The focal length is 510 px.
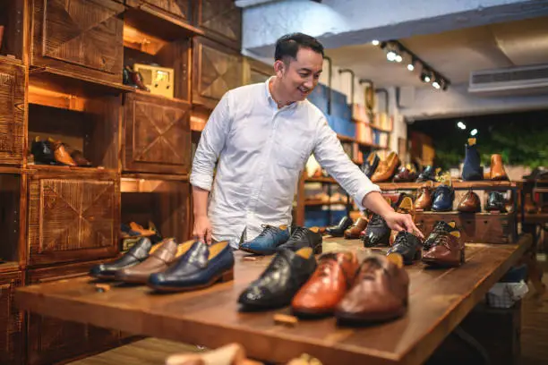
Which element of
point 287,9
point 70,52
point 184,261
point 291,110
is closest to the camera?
point 184,261

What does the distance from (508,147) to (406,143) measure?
8.75 feet

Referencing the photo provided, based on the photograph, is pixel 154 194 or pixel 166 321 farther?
pixel 154 194

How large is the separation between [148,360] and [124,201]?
61.4 inches

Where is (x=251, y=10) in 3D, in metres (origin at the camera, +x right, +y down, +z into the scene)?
(-0.23, -1.74, 5.14)

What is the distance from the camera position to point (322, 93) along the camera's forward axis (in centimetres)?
745

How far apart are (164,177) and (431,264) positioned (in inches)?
108

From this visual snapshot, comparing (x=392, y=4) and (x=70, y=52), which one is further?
(x=392, y=4)

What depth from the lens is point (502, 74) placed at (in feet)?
26.6

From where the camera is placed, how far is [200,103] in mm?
4559

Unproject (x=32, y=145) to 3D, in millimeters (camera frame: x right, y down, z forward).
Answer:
(-1626, -250, 3426)

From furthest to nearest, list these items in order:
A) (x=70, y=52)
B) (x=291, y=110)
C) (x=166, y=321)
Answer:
(x=70, y=52), (x=291, y=110), (x=166, y=321)

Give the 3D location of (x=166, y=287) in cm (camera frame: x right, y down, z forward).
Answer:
(-28, 27, 131)

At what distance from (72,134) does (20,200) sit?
104cm

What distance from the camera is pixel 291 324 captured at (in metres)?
1.08

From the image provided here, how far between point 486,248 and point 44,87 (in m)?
3.10

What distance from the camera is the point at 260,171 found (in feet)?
8.75

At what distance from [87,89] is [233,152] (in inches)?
65.0

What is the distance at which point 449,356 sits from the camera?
275 cm

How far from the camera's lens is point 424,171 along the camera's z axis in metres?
4.24

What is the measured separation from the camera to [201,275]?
4.53 ft

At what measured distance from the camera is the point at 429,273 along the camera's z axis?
1.77 m

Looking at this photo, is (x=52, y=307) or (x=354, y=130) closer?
(x=52, y=307)
